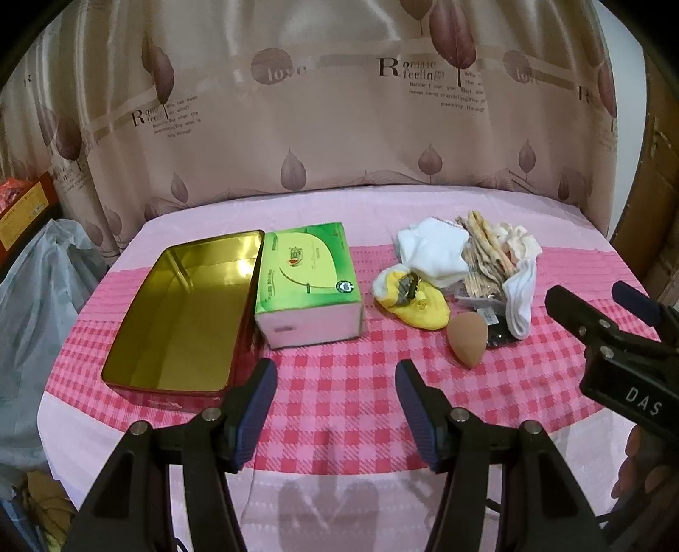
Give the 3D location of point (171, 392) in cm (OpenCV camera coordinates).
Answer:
(-14.1, 8.6, 18.0)

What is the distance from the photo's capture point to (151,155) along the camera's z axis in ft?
1.437

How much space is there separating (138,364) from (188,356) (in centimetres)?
7.9

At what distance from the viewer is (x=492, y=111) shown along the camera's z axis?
35.1 centimetres

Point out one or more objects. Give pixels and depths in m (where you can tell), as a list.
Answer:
- open gold tin (183,314): 0.309 m
- green tissue box (306,276): 0.242 m
- plastic bag (38,289)

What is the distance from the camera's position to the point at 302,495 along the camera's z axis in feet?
0.518

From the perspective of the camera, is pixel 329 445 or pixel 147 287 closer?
pixel 329 445

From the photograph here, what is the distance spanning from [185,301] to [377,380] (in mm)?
276

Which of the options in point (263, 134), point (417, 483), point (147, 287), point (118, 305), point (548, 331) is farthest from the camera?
point (263, 134)

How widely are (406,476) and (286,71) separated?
58.8 centimetres

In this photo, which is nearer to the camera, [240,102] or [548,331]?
[548,331]

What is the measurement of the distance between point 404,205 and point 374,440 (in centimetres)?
39.6

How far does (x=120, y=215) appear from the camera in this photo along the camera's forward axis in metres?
0.471

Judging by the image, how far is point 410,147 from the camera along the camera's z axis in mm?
443

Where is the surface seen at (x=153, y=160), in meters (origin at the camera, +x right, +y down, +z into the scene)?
(-0.427, -0.310, 0.446)

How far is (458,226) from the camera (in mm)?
284

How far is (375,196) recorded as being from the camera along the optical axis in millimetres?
480

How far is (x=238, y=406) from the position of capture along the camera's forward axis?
0.082m
